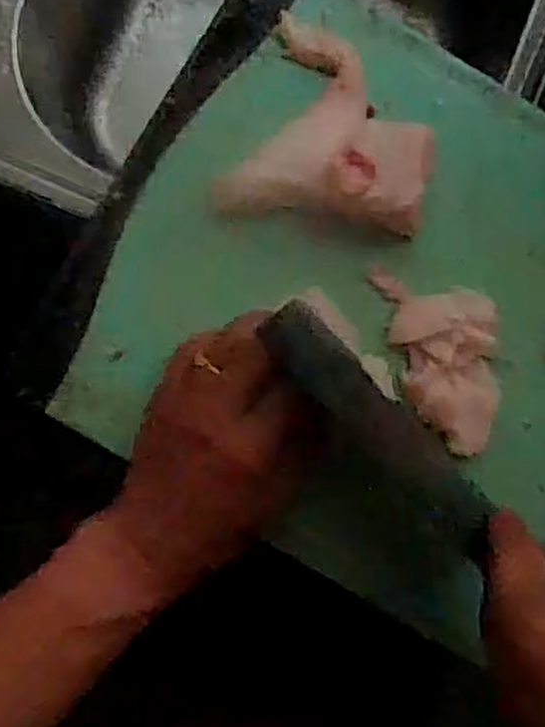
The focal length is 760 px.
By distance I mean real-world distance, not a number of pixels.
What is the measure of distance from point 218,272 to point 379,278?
3.81 inches

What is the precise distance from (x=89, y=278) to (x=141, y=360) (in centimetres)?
5.6

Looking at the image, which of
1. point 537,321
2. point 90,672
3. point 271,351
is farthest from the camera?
point 537,321

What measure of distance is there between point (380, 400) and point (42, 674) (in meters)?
0.21

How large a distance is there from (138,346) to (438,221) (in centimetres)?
19.5

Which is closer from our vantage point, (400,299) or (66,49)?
(400,299)

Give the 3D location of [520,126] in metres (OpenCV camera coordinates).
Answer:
(0.150, -0.144, 0.442)

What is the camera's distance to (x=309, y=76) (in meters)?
0.43

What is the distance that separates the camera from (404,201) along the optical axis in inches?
15.87

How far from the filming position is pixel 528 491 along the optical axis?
0.45 metres

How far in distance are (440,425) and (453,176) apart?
150mm

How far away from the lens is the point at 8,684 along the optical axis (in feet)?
1.16

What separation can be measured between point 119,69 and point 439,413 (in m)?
0.40

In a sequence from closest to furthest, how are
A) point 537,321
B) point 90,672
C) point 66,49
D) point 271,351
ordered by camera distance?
1. point 90,672
2. point 271,351
3. point 537,321
4. point 66,49

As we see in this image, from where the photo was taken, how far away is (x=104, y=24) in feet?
1.97

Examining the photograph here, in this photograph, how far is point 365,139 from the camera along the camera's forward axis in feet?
1.37

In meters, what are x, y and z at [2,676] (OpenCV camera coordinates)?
(-0.119, 0.136, 0.353)

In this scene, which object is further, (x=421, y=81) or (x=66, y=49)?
(x=66, y=49)

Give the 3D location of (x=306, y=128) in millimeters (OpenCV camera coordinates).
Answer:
(20, -134, 416)

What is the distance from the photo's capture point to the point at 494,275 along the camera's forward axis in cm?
45.2

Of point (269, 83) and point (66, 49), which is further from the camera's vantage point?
point (66, 49)

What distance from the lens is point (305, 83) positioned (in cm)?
43.6

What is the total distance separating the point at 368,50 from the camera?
0.43 metres
